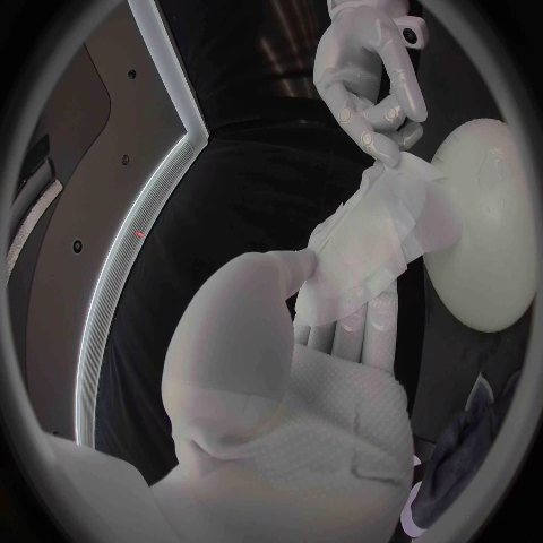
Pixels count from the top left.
Prompt: Let me know the depth of pixel [151, 403]. Use millimetres.
Response: Somewhere near 572mm.

Prompt: What distance separates pixel [196, 205] from the camera (millimetres)?
Response: I'd estimate 951mm.

Prompt: Can you tell if pixel [259, 209] is closer to the camera than pixel [296, 244]? Reply YES or NO.
Response: NO

Prompt: Could you check which is nearer to the camera, pixel [317, 194] or pixel [198, 188]?
Response: Pixel [317, 194], it seems.

Prompt: Is the gap between the camera and pixel [226, 138] smaller than 2000mm? Reply YES or NO.
Response: YES

Prompt: Distance between pixel [296, 244] and pixel [259, 209] please
Use millimetres.
Response: They're about 277mm apart.

